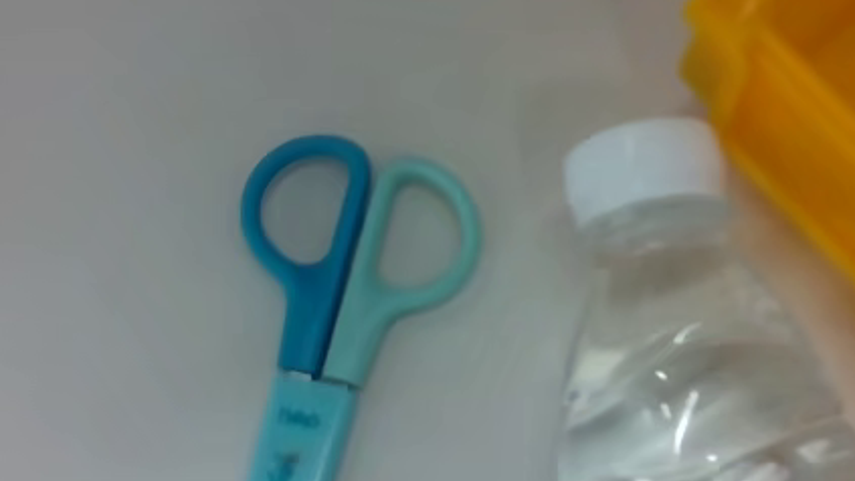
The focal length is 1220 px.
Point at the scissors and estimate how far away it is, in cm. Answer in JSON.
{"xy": [342, 310], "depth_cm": 26.5}
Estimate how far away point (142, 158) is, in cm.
27.8
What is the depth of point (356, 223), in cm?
27.1
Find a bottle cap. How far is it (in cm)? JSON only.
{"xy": [629, 164], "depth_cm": 23.4}
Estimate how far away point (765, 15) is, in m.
0.227
